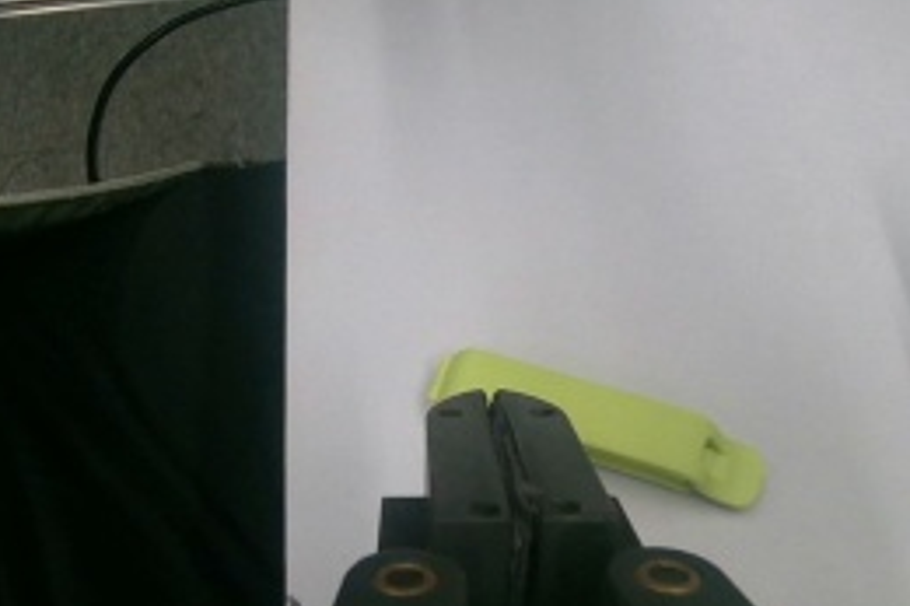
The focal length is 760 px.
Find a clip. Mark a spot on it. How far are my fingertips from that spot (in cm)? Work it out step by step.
Where the fingertips would meet: at (482, 450), depth ≈ 11.2 cm
Clip: at (600, 429), depth ≈ 14.8 cm
Forward = object depth - fingertip depth = 14.8 - 11.2 = 3.6 cm
Right of the fingertips ≈ 2.6 cm
Down from the fingertips ≈ -0.2 cm
Distance = √(forward² + right² + down²) = √(3.6² + 2.6² + (-0.2)²) = 4.4 cm
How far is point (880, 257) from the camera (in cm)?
16.9
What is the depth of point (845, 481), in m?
0.15
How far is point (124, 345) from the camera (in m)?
0.28
